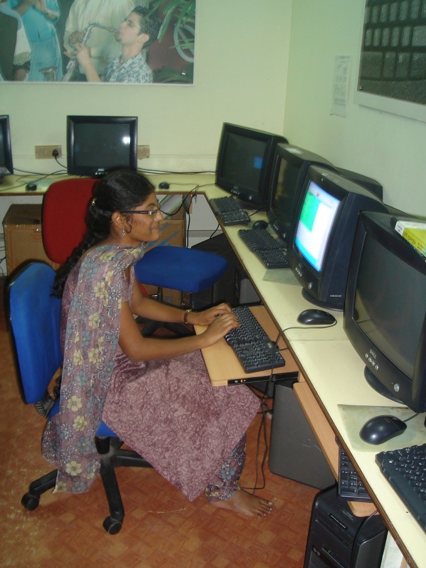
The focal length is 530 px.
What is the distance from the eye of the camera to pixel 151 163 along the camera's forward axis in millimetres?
3785

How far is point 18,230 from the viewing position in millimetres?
3331

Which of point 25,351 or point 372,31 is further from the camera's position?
point 372,31

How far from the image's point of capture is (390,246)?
1330 millimetres

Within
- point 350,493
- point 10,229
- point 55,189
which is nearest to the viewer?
point 350,493

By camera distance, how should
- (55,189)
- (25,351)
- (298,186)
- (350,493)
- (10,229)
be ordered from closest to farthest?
(350,493) < (25,351) < (298,186) < (55,189) < (10,229)

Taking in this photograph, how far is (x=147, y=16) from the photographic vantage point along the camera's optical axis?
3415 millimetres

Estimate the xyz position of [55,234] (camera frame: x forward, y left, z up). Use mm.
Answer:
(2818, 839, 263)

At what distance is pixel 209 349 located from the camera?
1.74m

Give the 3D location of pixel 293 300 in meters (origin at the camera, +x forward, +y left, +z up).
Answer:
(1.92, -0.29, -0.06)

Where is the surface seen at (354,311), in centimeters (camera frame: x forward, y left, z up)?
(157, -42, -8)

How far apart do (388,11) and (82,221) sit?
1720mm

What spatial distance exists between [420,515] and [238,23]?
11.0 feet

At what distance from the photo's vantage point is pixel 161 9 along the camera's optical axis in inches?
135

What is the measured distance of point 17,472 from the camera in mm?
2137

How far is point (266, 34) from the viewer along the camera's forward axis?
358cm

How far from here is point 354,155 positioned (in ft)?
8.28

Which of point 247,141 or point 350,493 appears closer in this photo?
point 350,493

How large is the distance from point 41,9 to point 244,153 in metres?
1.59

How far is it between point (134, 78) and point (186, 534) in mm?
2847

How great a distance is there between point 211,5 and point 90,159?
1.29 metres

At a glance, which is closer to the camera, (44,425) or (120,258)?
(120,258)

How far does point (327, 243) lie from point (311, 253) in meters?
0.16
